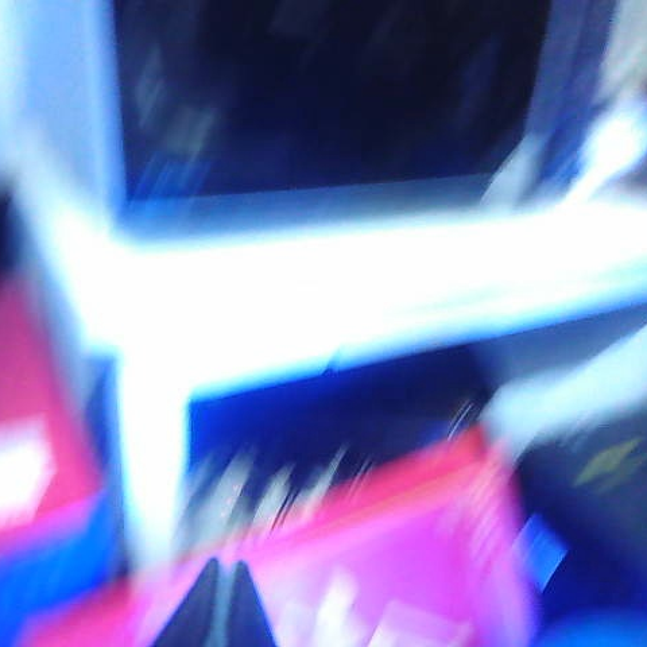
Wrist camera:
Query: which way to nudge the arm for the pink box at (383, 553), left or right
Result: Right
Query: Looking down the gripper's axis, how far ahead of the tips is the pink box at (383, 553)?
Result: Around 28.4 centimeters
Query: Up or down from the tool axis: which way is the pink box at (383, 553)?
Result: Down
